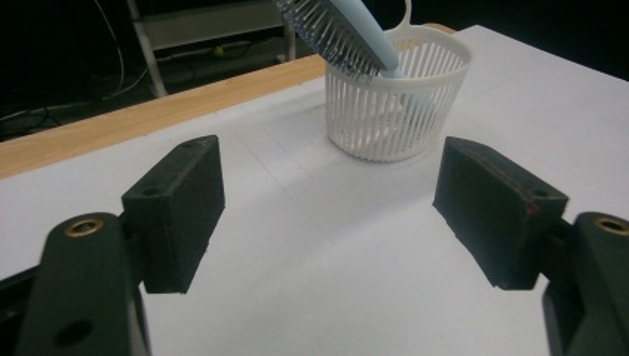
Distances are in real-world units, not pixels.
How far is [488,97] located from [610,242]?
0.42 meters

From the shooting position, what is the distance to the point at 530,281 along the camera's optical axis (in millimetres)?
80

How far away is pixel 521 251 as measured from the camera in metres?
0.08

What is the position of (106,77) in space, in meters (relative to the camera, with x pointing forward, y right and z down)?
(1.607, -1.051, -0.506)

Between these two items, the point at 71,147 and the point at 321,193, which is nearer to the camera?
the point at 321,193

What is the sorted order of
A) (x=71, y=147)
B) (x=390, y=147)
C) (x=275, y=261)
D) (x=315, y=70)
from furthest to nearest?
(x=315, y=70), (x=71, y=147), (x=390, y=147), (x=275, y=261)

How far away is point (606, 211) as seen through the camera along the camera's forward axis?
0.29 meters

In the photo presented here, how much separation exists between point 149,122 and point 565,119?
509 mm

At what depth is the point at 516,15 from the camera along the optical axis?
2.321 ft

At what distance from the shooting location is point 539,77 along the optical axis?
465 mm

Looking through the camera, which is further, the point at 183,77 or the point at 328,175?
the point at 183,77

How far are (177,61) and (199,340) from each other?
6.733 feet

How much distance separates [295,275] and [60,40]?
4.934ft

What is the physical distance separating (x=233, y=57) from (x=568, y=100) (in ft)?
6.19

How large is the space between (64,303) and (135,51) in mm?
1757

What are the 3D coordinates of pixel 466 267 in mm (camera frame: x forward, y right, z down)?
(242, 114, 67)

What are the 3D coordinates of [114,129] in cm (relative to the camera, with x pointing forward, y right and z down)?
(37.5, -23.5, -5.7)

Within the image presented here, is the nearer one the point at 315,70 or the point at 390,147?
the point at 390,147

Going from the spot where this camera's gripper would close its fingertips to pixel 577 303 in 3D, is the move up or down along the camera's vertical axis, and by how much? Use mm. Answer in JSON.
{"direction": "down", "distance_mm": 30}

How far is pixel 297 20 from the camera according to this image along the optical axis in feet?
0.70

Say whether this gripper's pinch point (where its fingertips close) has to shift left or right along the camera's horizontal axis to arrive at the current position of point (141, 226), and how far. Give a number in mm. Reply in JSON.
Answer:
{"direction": "left", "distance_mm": 44}

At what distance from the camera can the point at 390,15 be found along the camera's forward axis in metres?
1.08

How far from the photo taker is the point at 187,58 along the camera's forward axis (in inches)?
76.89

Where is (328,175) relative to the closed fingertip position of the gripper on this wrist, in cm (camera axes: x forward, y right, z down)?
(19.9, 0.8, 0.2)

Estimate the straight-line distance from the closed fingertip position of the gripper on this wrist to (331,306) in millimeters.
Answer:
142

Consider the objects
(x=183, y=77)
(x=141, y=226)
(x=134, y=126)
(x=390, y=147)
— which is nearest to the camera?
(x=141, y=226)

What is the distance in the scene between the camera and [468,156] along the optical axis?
0.09m
